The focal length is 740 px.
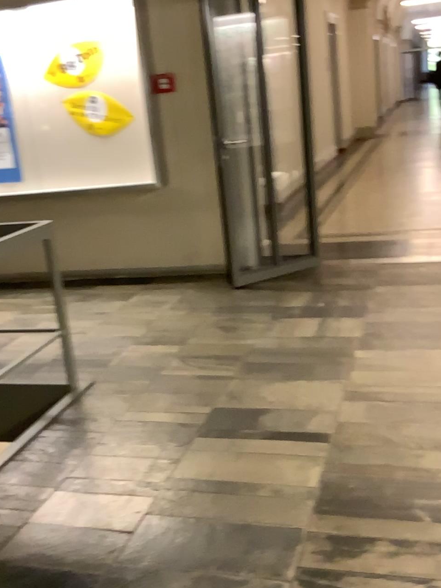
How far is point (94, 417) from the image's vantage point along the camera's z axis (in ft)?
11.4

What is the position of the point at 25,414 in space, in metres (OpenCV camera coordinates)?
(-1.05, 0.65, 3.94)

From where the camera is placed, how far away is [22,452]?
315cm

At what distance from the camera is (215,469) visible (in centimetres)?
289

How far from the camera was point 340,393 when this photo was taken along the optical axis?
3475 millimetres

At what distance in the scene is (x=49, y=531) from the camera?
8.41ft

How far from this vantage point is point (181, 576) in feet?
7.44

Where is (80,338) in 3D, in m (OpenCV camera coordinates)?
(-0.88, 0.28, 4.66)

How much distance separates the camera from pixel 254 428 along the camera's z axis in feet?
10.6

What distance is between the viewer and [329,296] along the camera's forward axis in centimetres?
496

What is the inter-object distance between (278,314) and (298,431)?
167cm

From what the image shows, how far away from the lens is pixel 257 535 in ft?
8.03

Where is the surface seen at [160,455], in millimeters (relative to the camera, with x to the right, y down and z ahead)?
(-247, 667, 3043)
